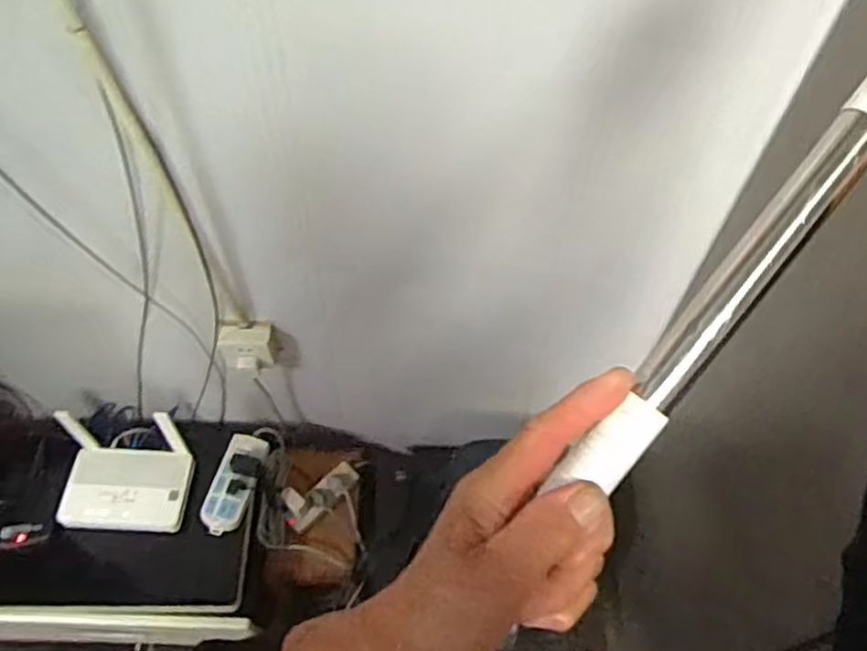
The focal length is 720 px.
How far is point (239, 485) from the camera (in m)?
1.390
